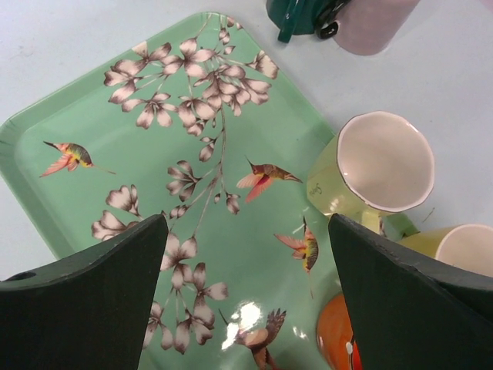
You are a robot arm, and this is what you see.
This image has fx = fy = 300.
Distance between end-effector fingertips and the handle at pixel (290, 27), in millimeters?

281 mm.

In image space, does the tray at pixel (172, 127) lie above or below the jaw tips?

Above.

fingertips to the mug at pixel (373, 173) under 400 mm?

Yes.

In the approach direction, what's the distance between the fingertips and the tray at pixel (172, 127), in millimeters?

183 mm.

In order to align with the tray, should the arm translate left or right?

Left.

